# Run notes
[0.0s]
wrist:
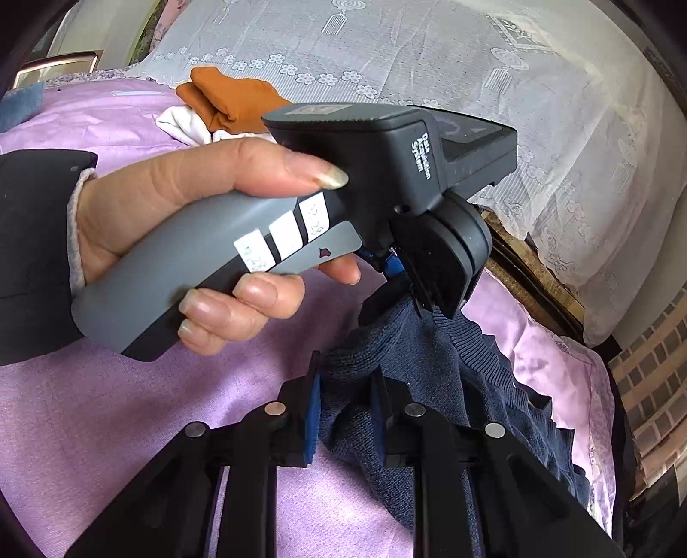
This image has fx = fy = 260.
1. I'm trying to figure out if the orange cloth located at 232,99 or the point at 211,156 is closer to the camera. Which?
the point at 211,156
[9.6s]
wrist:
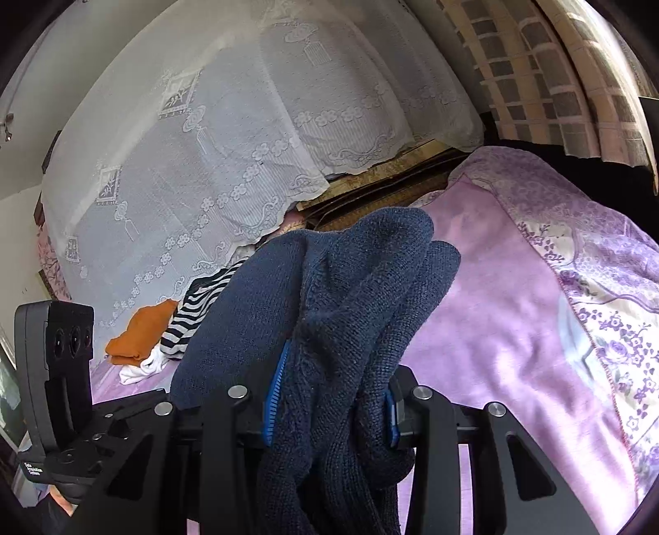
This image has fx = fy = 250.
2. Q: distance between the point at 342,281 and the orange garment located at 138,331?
about 595 millimeters
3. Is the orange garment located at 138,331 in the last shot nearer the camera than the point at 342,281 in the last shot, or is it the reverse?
the point at 342,281 in the last shot
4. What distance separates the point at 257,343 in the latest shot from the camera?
about 129 millimeters
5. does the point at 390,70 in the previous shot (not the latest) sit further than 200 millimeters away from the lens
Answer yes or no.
yes
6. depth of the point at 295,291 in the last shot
about 140 millimeters
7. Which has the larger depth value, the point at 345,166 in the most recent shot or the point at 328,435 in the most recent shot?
the point at 345,166 in the most recent shot
